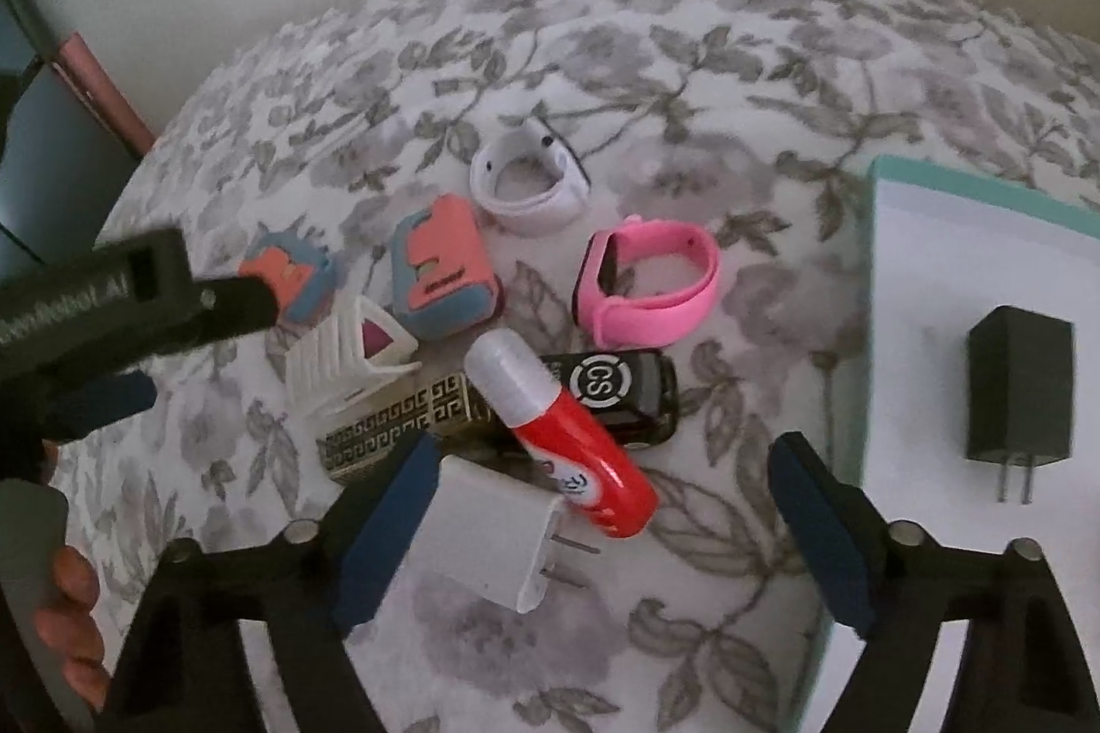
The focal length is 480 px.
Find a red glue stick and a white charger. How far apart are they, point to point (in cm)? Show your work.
Red glue stick: at (562, 436), depth: about 12.4 cm
White charger: at (489, 527), depth: about 13.1 cm
Difference across the image: about 4.0 cm
Depth difference = 13.1 - 12.4 = 0.7 cm
Distance = sqrt(difference across the image^2 + depth difference^2) = sqrt(4.0^2 + 0.7^2) = 4.1 cm
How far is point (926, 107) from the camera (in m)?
0.20
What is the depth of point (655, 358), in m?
0.15
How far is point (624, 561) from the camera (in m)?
0.14
